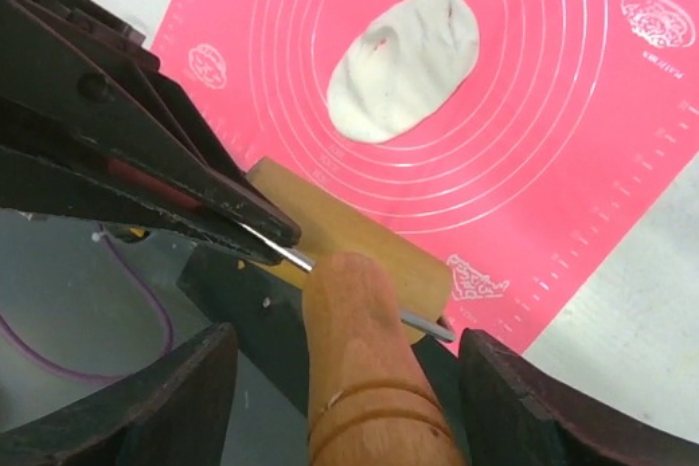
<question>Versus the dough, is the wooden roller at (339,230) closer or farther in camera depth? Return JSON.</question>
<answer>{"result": "closer"}</answer>
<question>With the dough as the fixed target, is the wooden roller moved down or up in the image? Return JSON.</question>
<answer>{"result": "up"}</answer>
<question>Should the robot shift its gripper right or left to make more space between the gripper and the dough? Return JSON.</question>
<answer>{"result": "left"}</answer>
